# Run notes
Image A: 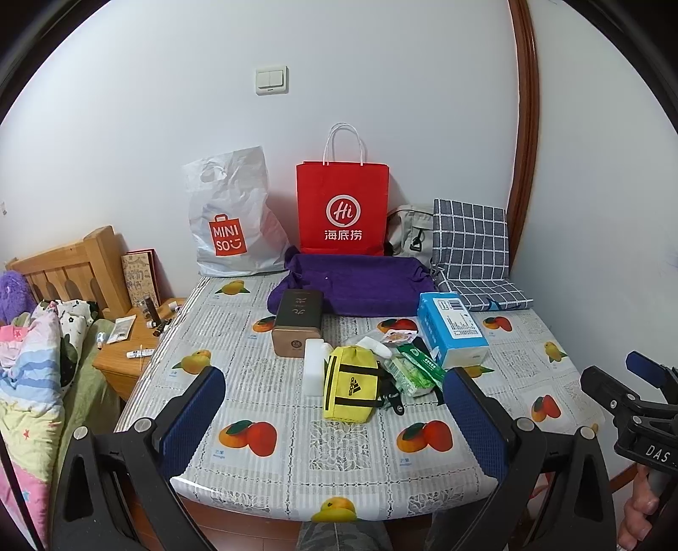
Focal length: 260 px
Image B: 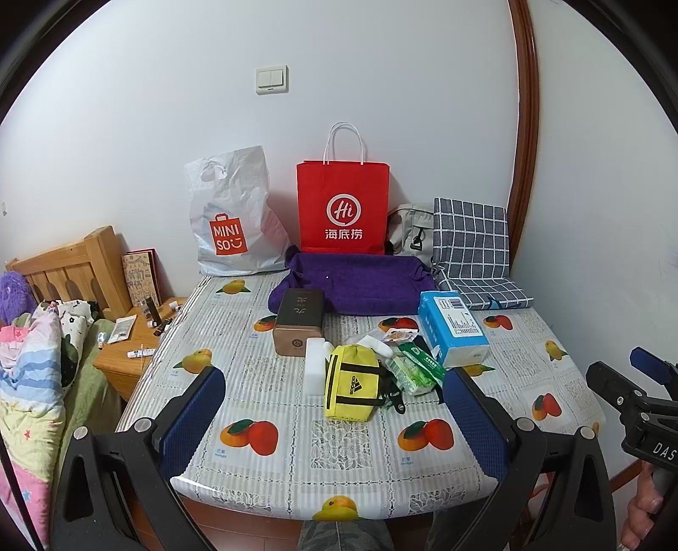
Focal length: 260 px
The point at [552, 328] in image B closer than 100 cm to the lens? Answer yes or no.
yes
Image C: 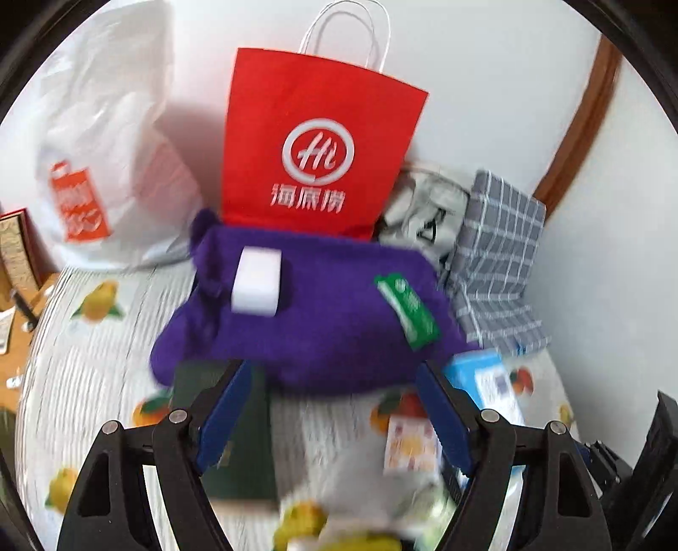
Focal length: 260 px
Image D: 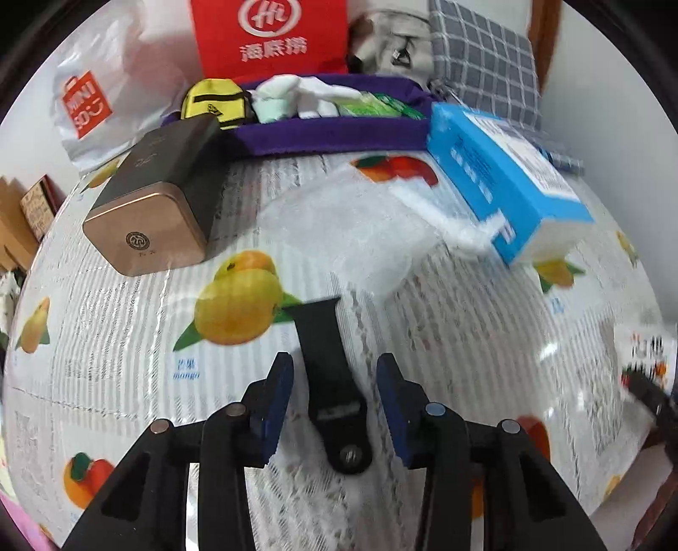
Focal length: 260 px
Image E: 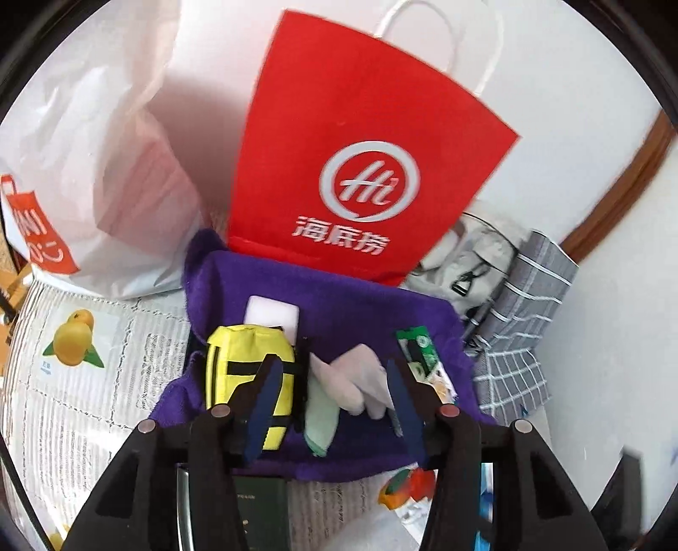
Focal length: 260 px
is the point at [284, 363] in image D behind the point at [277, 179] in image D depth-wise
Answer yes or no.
no
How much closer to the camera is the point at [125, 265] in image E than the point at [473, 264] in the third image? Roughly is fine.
20 cm
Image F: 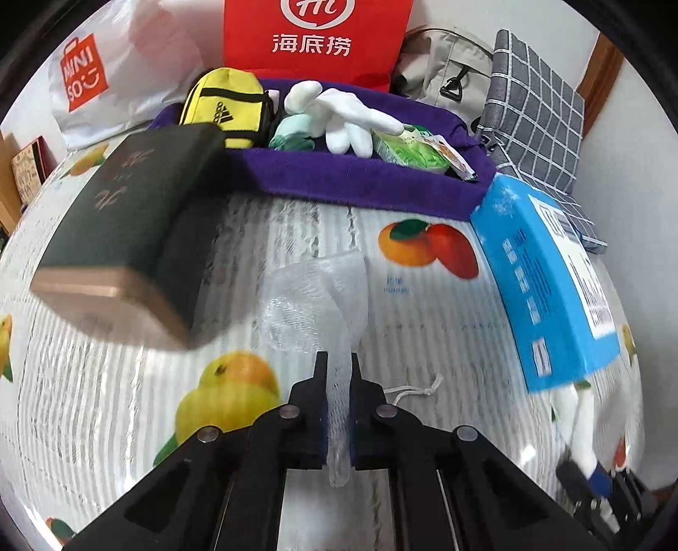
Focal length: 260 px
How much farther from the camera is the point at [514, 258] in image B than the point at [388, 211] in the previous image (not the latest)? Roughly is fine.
55 cm
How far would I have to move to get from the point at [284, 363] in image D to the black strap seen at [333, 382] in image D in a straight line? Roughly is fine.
3 cm
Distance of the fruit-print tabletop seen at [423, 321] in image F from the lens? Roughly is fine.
15 cm
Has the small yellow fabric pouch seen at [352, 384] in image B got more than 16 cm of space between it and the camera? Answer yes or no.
yes
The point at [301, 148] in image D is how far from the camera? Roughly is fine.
21 cm
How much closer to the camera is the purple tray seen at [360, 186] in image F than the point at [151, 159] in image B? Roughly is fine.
43 cm
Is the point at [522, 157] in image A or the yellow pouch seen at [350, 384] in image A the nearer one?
the yellow pouch seen at [350, 384] in image A
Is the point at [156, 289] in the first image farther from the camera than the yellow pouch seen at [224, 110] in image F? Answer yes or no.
yes
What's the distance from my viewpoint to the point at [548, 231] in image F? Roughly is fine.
13 cm
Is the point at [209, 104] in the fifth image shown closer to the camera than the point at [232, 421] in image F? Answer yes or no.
no
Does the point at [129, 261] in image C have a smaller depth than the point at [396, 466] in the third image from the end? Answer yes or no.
no
